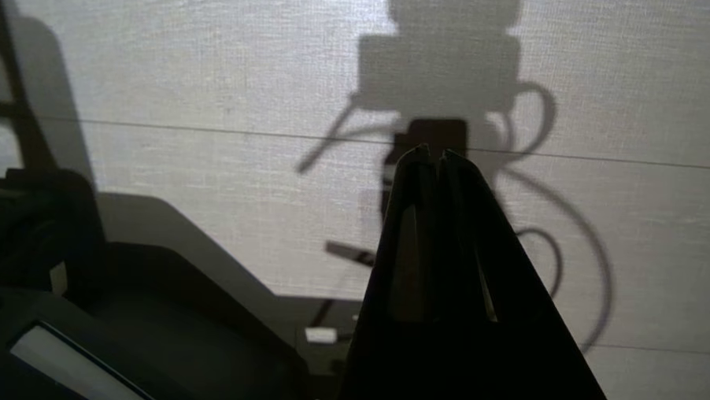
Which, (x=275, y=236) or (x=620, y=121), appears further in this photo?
(x=275, y=236)

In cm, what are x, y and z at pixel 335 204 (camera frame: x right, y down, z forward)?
(-1.6, 0.3, 45.7)

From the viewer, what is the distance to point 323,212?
0.461 metres

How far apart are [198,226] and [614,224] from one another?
0.376 m

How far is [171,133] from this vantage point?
44.6 cm

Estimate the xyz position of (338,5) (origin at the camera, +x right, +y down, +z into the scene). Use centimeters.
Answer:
(-1.3, -15.0, 38.9)

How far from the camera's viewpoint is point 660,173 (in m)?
0.414

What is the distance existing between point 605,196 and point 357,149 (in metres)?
0.220

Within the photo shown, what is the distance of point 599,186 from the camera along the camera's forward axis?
16.70 inches

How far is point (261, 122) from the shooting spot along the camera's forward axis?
434mm

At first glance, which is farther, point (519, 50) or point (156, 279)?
point (156, 279)

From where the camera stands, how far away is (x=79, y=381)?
29.0 cm

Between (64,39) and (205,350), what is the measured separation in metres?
0.284

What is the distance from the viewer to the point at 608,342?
0.489 m

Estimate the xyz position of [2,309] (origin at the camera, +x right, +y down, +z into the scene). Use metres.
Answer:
(-0.193, 0.060, 0.297)

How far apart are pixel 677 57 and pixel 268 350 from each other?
45.2 centimetres

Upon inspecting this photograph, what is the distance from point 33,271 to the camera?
0.410m

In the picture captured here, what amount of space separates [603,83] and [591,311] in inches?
8.70

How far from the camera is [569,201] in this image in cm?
43.3

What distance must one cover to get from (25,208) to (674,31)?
0.524 m

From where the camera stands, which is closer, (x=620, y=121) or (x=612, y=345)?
(x=620, y=121)
